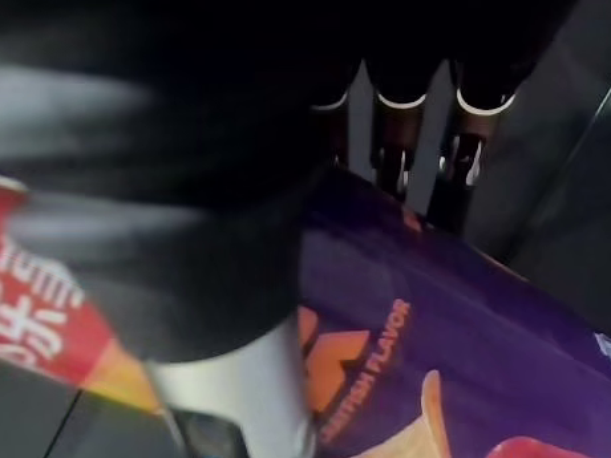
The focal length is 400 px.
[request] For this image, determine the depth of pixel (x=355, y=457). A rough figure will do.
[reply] ~3 inches
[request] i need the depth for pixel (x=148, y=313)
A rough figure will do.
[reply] ~2 inches
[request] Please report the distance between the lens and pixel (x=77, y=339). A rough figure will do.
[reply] ~3 inches
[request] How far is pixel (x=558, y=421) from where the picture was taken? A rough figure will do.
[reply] ~4 inches
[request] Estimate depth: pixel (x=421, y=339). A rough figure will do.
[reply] ~3 inches
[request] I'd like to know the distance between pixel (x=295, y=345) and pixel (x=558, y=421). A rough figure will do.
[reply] ~3 inches
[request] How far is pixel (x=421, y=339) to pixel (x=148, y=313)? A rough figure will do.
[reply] ~2 inches
